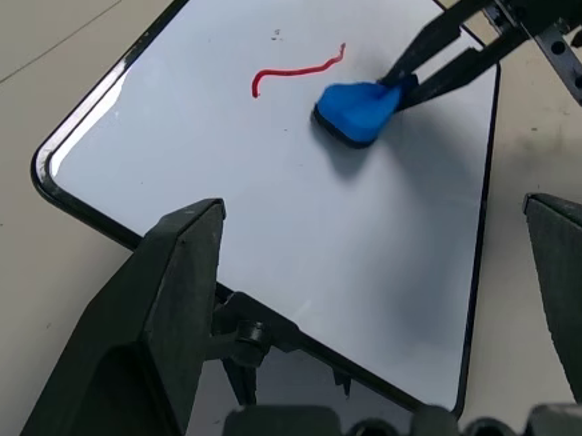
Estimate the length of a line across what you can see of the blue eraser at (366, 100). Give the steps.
Actual size ≈ 1.3 cm
Edge pixels: (344, 84), (390, 118)
Size in the image = √((390 − 344)² + (118 − 84)²) = 57 px
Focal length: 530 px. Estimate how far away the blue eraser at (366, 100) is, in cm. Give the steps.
Depth = focal length × actual size / size in the image = 530 × 1.3 / 57 = 12.1 cm
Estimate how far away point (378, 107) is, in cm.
12.2
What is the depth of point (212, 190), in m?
0.095
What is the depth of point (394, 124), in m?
0.139
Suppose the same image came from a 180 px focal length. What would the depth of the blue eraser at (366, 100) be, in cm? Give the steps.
Depth = focal length × actual size / size in the image = 180 × 1.3 / 57 = 4.1 cm
